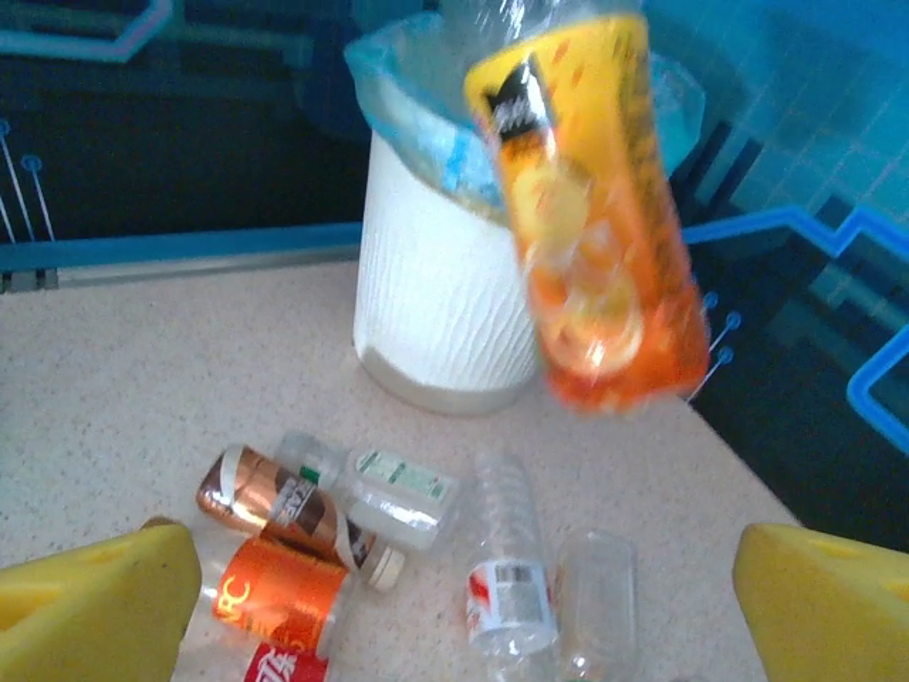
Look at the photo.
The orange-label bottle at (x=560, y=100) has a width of 5.4 cm.
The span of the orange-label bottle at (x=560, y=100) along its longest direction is 12.1 cm.
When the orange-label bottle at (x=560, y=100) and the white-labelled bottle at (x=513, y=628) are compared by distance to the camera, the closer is the orange-label bottle.
